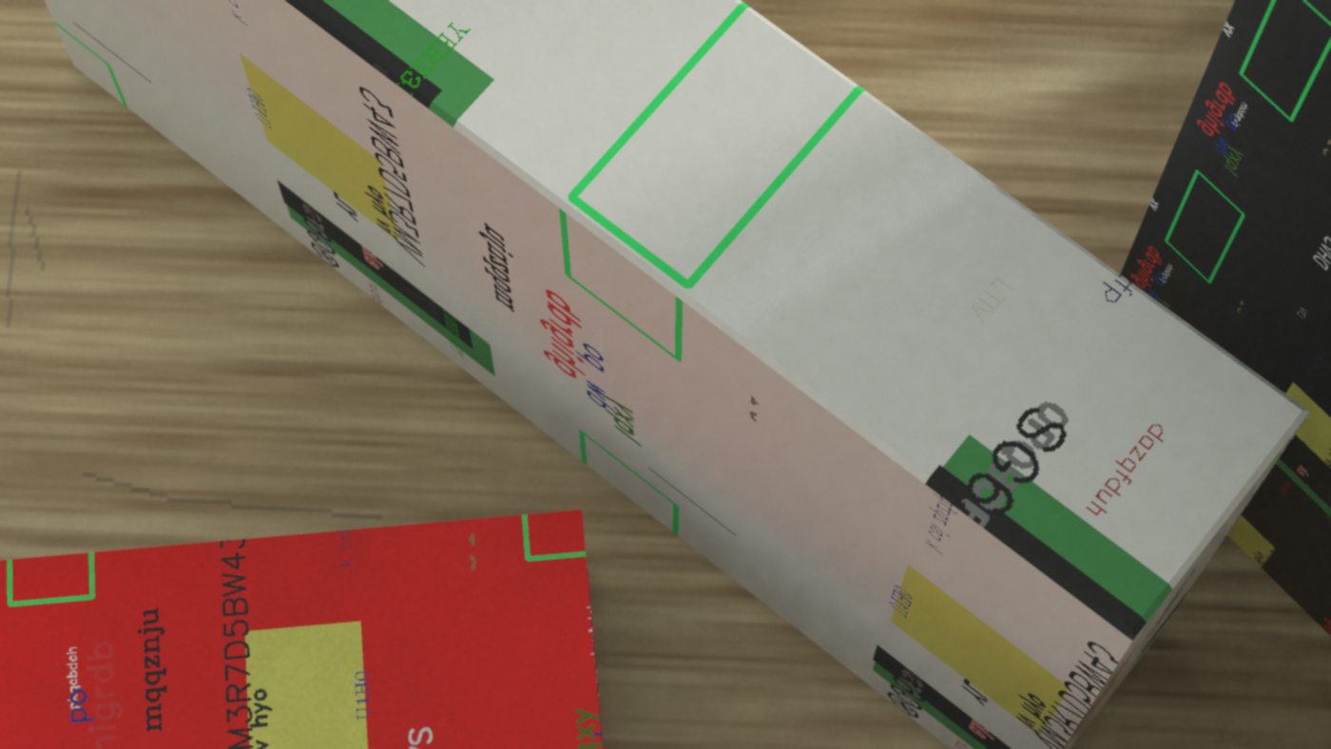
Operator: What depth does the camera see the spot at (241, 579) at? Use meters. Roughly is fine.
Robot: roughly 0.39 m
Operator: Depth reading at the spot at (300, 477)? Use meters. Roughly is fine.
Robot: roughly 0.43 m
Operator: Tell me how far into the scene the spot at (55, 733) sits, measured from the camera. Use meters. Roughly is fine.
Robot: roughly 0.38 m
